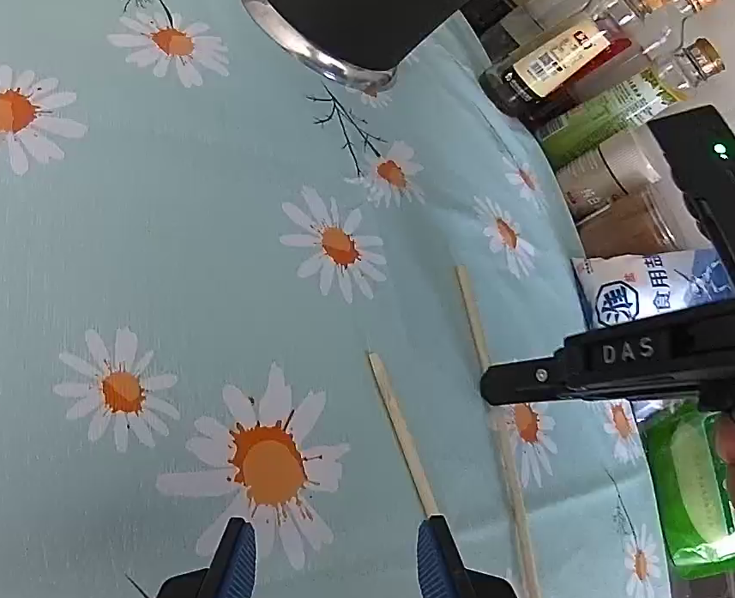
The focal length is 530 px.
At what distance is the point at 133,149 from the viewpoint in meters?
0.182

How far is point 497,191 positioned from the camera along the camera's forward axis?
367 millimetres

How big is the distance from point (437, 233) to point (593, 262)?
0.168 meters

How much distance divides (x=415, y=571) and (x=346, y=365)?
83 mm

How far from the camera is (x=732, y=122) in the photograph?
0.382 m

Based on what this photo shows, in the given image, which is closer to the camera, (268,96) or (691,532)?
(268,96)

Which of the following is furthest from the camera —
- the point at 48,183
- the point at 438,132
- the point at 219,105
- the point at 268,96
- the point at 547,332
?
the point at 438,132

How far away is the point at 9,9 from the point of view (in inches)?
6.75

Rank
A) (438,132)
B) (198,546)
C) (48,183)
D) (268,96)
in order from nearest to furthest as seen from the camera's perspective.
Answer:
(198,546), (48,183), (268,96), (438,132)

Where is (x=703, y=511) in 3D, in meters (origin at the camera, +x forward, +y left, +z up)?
(0.320, -0.259, -0.146)

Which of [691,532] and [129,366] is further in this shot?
[691,532]

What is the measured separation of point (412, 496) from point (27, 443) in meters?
0.139

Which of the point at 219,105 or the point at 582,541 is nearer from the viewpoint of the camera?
the point at 219,105

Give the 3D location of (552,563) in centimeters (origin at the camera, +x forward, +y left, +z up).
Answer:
(23.2, -9.6, -12.9)

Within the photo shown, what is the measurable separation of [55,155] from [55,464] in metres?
0.108

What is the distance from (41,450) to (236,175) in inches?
5.22

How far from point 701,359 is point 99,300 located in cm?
18.3

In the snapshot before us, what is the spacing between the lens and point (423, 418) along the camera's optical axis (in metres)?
0.215

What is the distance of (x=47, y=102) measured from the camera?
166 millimetres

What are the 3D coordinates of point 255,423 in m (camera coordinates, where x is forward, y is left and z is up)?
(0.164, 0.036, -0.039)

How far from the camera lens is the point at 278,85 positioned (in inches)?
10.22

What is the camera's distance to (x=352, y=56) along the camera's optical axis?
0.295 metres

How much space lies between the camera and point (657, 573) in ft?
1.010
